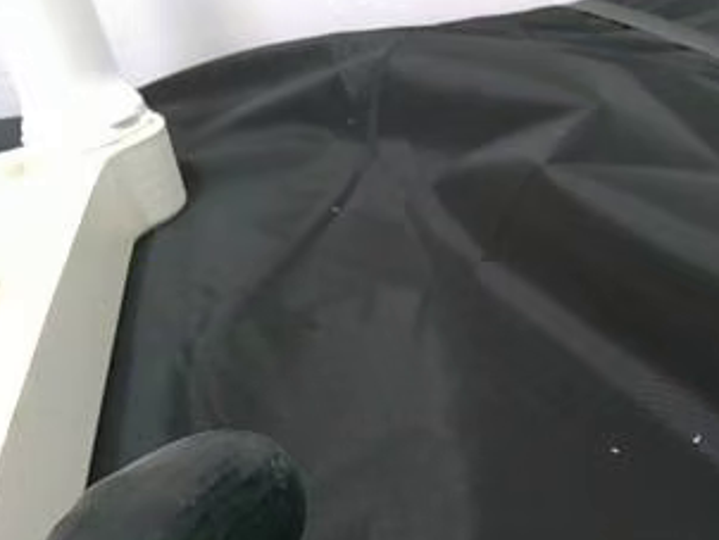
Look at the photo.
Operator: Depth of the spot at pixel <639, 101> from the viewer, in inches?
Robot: 15.0 inches
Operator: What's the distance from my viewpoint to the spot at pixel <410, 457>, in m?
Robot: 0.231 meters
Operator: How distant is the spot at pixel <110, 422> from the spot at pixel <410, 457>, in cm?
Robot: 9.1 centimeters
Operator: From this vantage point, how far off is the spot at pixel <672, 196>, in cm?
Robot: 28.9 centimeters
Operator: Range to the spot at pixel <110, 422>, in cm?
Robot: 27.4 centimeters
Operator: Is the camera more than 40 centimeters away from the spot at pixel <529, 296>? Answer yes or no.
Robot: no
